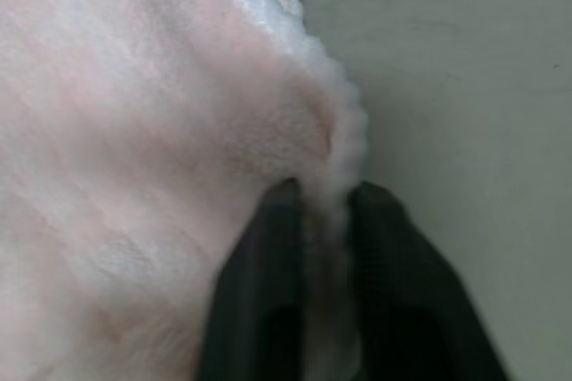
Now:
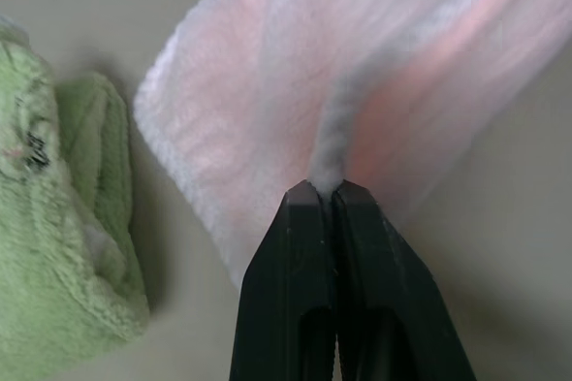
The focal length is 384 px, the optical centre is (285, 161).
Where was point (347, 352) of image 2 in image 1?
on the gripper
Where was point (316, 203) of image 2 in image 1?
on the gripper
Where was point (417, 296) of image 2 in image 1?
on the gripper
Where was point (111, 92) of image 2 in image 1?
out of view
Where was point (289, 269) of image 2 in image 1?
on the gripper
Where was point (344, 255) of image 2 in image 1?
on the gripper
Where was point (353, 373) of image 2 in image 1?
on the gripper
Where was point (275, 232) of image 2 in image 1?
on the gripper
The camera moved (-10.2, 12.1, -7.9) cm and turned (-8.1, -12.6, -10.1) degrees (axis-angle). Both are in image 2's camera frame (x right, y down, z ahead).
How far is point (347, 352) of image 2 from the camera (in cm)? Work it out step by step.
Match in image 1: it moves with the camera, so can't triangulate
Depth ~ 6.7 cm
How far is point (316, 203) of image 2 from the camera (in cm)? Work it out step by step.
Match in image 1: it moves with the camera, so can't triangulate
Depth ~ 7.8 cm
